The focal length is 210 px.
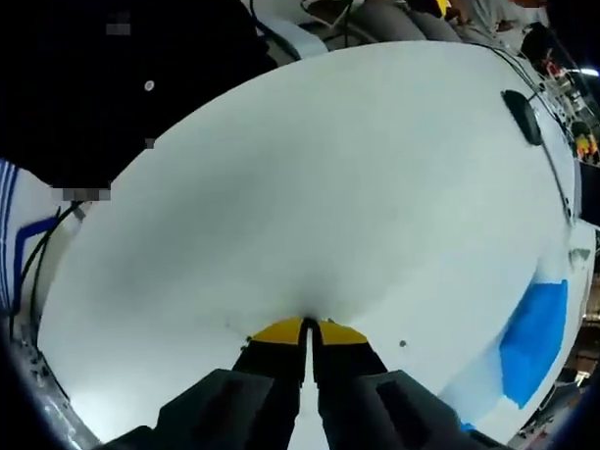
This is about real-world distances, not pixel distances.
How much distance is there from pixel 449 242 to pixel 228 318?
0.549ft

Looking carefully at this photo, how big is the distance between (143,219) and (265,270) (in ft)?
0.350

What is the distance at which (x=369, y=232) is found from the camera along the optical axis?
0.128 metres

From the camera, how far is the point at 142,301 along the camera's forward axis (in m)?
0.123

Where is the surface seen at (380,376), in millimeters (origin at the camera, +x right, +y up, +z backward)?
(28, -54, -55)

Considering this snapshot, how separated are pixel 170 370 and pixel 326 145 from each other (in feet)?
0.722

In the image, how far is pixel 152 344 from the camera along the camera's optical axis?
0.119 metres

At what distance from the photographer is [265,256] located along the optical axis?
0.415 ft

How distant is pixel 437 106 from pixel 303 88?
5.04 inches

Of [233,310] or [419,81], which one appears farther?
[419,81]

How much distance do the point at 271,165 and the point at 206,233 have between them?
6.3 cm

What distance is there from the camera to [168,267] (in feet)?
0.412

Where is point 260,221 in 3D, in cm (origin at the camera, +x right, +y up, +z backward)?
(-2.5, 0.2, -12.9)

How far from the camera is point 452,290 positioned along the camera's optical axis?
12.3cm

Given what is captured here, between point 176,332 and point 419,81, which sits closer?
point 176,332

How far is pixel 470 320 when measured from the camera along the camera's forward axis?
0.391 ft

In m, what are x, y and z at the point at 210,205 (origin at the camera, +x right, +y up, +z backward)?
(-0.060, 0.013, -0.130)

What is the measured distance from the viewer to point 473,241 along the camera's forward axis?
0.415ft

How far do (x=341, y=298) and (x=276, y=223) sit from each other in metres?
0.063

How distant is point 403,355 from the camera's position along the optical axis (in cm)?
11.8
